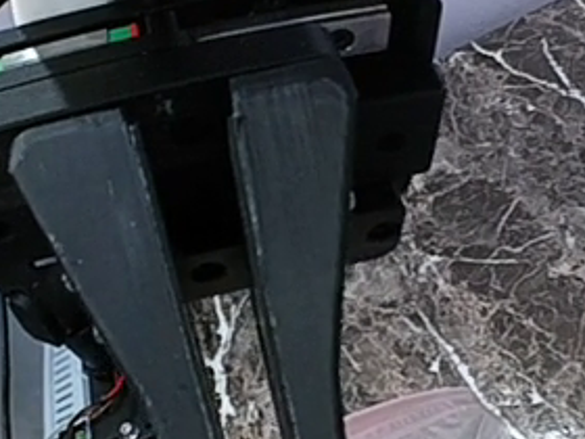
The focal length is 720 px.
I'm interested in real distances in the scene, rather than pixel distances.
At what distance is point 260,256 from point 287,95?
0.98 inches

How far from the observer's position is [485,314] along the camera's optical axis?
457mm

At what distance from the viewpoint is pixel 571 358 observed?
40.7cm

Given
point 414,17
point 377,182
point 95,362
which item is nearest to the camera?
point 414,17

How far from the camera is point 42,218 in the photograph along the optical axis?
0.10 m

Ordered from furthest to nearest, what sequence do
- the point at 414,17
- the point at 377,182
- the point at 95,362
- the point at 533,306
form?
the point at 95,362 → the point at 533,306 → the point at 377,182 → the point at 414,17

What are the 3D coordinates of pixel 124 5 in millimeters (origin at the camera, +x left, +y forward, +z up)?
(30, 122, 38)

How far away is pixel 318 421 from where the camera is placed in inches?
3.83

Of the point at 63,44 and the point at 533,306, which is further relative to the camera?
the point at 533,306

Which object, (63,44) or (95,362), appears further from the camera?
(95,362)

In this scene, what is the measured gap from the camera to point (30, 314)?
18.24 inches

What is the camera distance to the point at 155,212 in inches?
4.00

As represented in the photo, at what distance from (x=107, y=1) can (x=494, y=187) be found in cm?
44.7

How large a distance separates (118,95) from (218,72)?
16 mm

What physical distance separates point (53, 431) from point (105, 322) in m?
0.50

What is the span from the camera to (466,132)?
581 millimetres

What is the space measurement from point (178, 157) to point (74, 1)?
3.5 cm

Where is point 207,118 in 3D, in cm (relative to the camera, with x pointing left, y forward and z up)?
(1.4, 11.5, 1.6)

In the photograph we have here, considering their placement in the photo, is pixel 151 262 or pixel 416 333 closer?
pixel 151 262

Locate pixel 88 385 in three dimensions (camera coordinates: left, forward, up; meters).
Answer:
(0.167, 0.559, -0.134)

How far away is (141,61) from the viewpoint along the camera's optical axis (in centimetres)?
11.3

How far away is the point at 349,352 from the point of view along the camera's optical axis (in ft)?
1.58
